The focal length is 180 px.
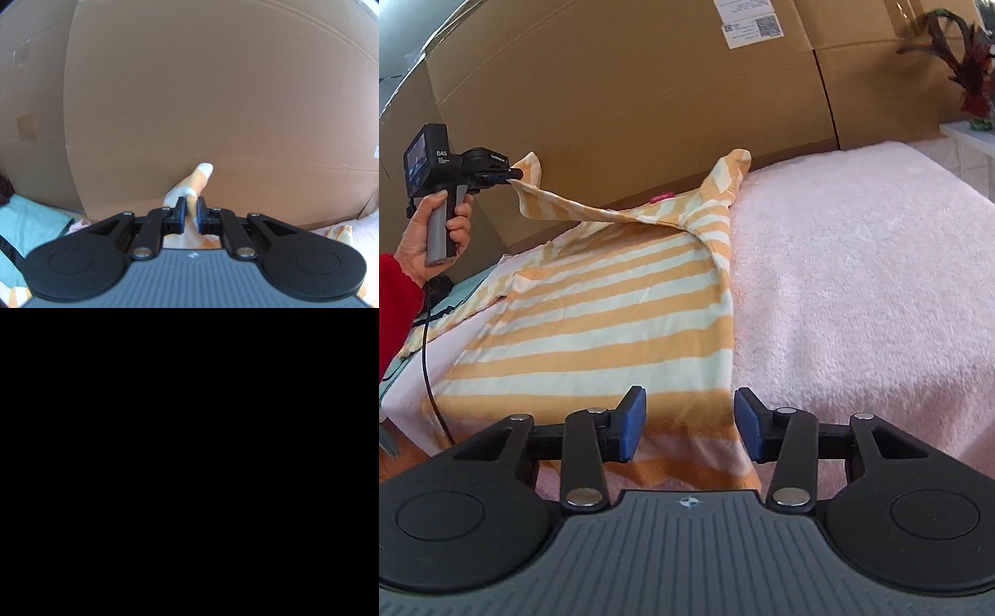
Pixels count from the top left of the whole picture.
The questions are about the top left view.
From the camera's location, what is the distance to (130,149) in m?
0.213

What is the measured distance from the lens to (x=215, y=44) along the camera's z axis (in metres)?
0.165

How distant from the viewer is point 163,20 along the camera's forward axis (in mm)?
150

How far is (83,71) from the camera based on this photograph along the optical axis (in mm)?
169

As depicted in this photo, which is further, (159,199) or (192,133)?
(159,199)

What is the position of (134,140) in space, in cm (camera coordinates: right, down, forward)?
(-7.4, -2.2, 20.9)

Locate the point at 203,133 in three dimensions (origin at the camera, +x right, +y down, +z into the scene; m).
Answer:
(0.010, -0.029, 0.207)

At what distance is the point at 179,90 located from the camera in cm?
18.6

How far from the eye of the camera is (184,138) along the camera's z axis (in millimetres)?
209

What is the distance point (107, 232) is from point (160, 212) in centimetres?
3.3

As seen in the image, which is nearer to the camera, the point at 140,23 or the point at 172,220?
the point at 172,220

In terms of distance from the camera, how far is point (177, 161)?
0.222 metres

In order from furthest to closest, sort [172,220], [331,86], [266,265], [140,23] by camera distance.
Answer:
[331,86]
[140,23]
[172,220]
[266,265]

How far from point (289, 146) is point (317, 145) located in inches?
2.10

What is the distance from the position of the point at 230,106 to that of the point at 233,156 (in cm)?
6.4

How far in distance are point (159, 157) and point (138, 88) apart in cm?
8.7

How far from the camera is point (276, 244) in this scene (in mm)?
62
